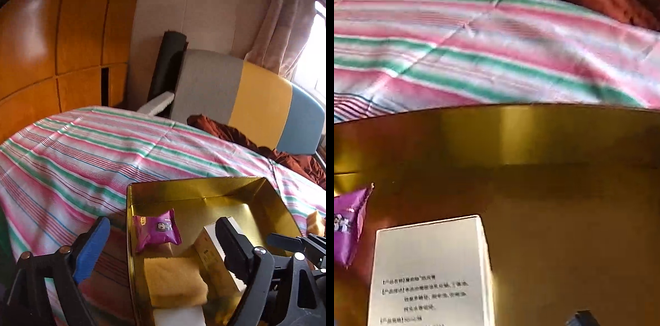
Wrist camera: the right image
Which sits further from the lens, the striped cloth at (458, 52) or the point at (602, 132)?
the striped cloth at (458, 52)
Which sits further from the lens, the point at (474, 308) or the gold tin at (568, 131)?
the gold tin at (568, 131)
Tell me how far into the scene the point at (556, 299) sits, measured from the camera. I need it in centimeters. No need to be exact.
around 18 cm
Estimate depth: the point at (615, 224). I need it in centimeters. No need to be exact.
around 20 cm
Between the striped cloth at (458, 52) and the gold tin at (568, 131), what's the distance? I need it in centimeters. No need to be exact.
around 19 cm
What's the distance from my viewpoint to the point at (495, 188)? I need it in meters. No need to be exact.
around 0.23 m
